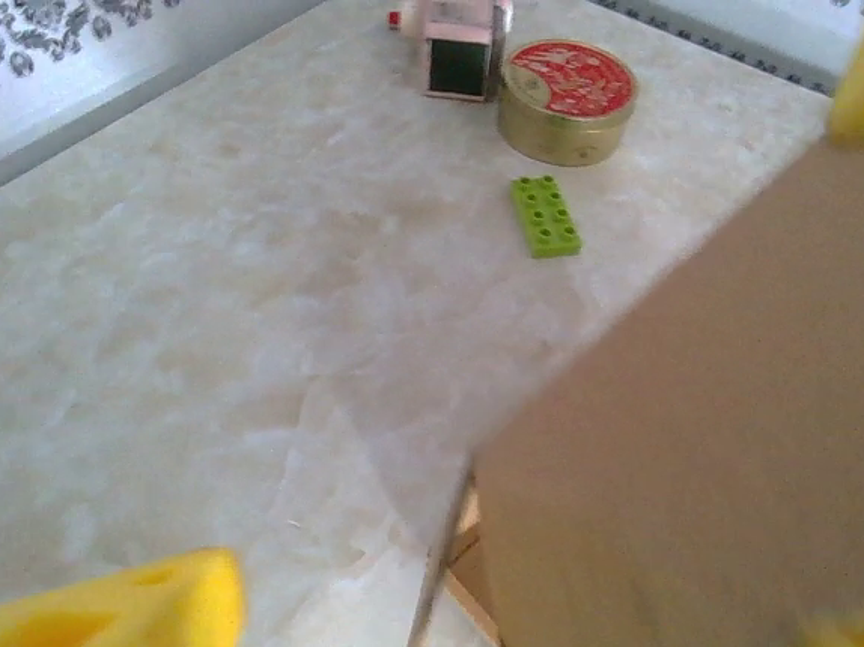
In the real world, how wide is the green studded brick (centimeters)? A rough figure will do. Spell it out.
Three centimetres

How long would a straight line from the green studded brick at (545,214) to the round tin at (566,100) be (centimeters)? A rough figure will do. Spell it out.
Nine centimetres

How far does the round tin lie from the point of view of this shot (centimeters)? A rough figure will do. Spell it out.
Forty-one centimetres

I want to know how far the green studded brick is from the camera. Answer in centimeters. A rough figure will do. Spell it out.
Thirty-eight centimetres

